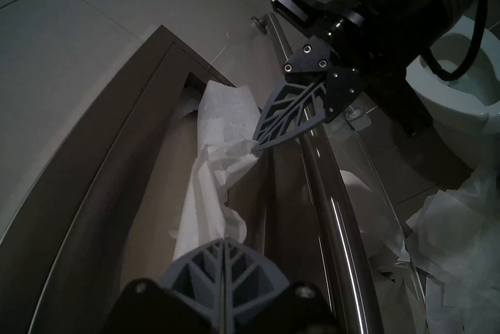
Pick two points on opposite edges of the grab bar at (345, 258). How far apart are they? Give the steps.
Actual span ~ 4.0 cm
Edges: (323, 263), (365, 254)
Span in pixels = sqrt((365 - 323)**2 + (263 - 254)**2) = 43 px
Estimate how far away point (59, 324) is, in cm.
9.0
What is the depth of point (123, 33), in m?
0.236
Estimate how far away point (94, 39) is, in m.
0.201
